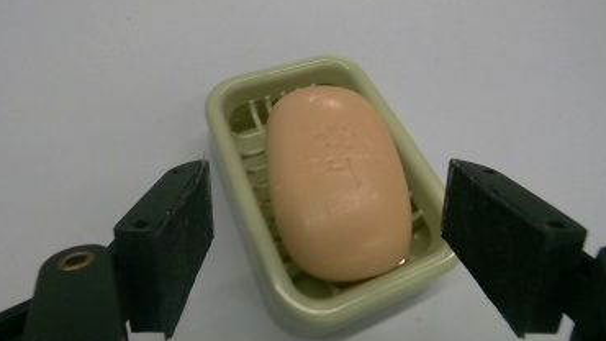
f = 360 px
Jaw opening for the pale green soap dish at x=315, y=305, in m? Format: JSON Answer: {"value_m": 0.086}
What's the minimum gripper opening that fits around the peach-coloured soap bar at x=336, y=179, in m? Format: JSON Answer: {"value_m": 0.054}
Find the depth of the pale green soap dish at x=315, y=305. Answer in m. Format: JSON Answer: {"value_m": 0.124}
